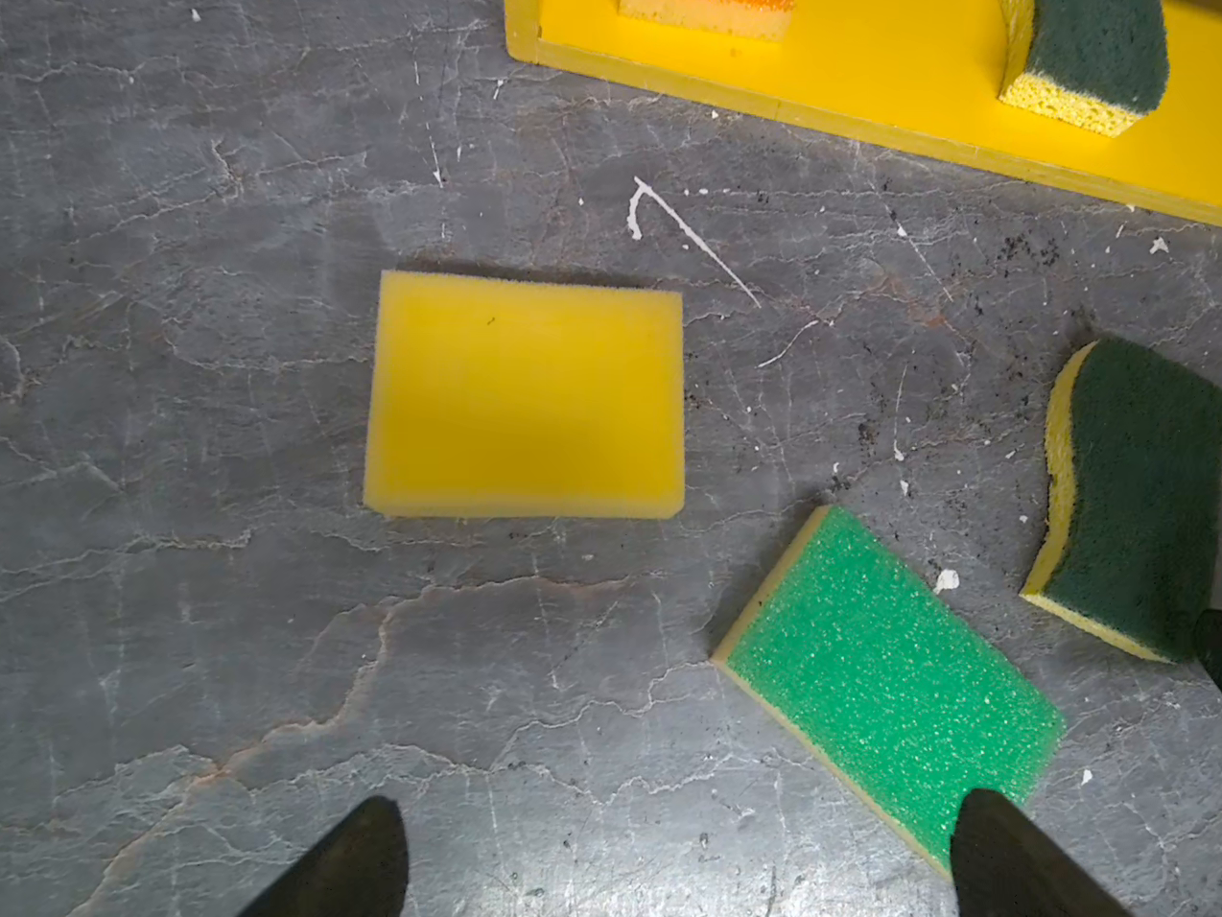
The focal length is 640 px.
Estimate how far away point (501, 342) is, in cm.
20.8
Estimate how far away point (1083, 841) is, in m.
0.250
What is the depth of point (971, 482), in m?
0.269
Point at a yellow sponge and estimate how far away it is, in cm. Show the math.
Location: (527, 395)
Opposite edges: (372, 392), (684, 409)
Size in the image = √((684 - 372)² + (409 - 392)²) = 312 px
Real size ≈ 9.8 cm
Depth = focal length · real size / size in the image = 640 · 9.8 / 312 = 20.1 cm
